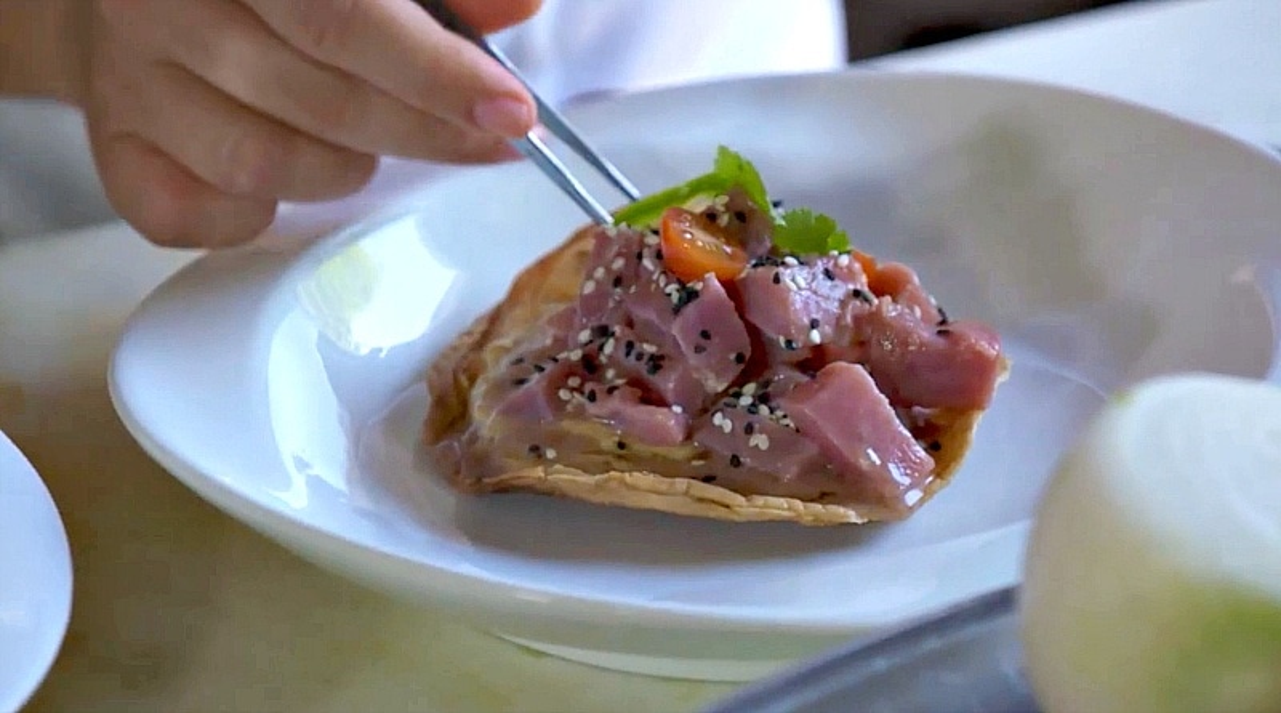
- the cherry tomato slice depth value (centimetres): 48
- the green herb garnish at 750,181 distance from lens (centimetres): 49
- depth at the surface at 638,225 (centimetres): 50
